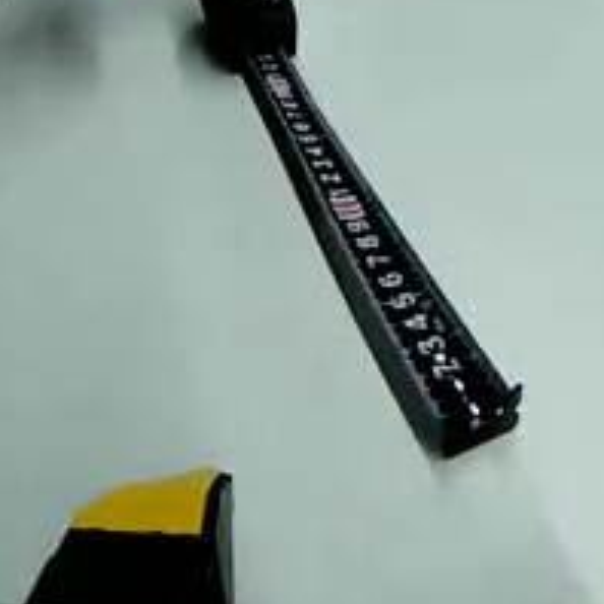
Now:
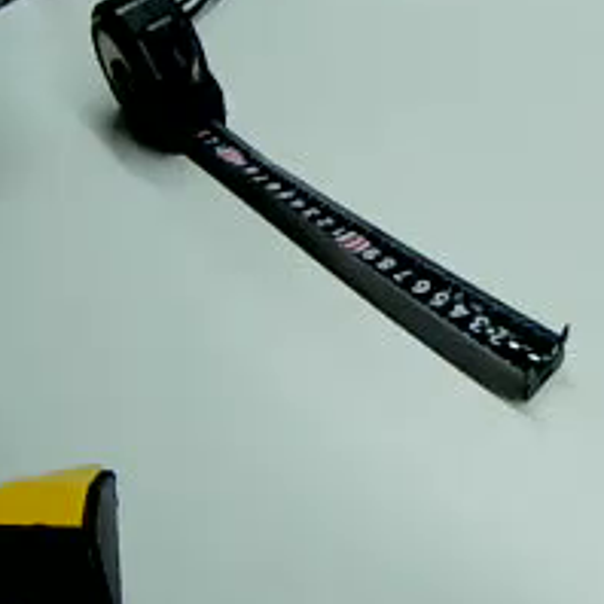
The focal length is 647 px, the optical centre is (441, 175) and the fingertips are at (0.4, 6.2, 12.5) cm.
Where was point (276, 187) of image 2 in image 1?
[304, 128]
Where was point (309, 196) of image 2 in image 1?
[330, 146]
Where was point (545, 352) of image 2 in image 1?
[489, 408]
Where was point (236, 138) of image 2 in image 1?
[293, 71]
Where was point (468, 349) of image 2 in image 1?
[402, 373]
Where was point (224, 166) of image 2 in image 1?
[267, 94]
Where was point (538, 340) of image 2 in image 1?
[486, 389]
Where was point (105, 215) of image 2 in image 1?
[141, 116]
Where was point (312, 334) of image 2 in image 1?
[272, 299]
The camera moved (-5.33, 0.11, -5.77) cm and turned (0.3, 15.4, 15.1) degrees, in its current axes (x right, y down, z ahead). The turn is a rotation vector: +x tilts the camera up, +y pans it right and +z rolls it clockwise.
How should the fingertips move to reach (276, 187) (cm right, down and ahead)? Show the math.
Same point in image 1: (304, 128)
Lens distortion: small
With the camera's turn undone = (304, 128) rotated by (-0.3, -15.4, -15.1) degrees = (100, 192)
Parallax in x = 100 - 276 = -176 px
Pixels from centre = 100 - 441 = -341 px
Depth = (focal length * move right - pixels from centre * move ahead) / parallax = (647 * (-5.33) - (-341) * (-5.77)) / (-176) = (-3448.51 - 1967.57) / (-176) = -5416.08 / (-176) = 30.8 cm
Right of the camera ≈ -8.1 cm
Down from the camera ≈ 0.6 cm
From the fingertips = (right, down, depth) - fingertips = (-8.1, 0.6, 30.8) - (0.4, 6.2, 12.5) = (-8.5, -5.6, 18.3) cm
Would closing now pinch that exact spot? no
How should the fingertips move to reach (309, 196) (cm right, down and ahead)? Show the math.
Same point in image 1: (330, 146)
Lens distortion: small
With the camera's turn undone = (330, 146) rotated by (-0.3, -15.4, -15.1) degrees = (136, 204)
Parallax in x = 136 - 309 = -173 px
Pixels from centre = 136 - 441 = -305 px
Depth = (focal length * move right - pixels from centre * move ahead) / parallax = (647 * (-5.33) - (-305) * (-5.77)) / (-173) = (-3448.51 - 1759.85) / (-173) = -5208.36 / (-173) = 30.1 cm
Right of the camera = (x - centre x) * depth / focal length = (309 - 441) * 30.1 / 647 = -6.1 cm
Down from the camera = (y - centre y) * depth / focal length = (196 - 175) * 30.1 / 647 = 1.0 cm
From the fingertips = (right, down, depth) - fingertips = (-6.1, 1.0, 30.1) - (0.4, 6.2, 12.5) = (-6.5, -5.2, 17.6) cm
Would closing now pinch that exact spot? no
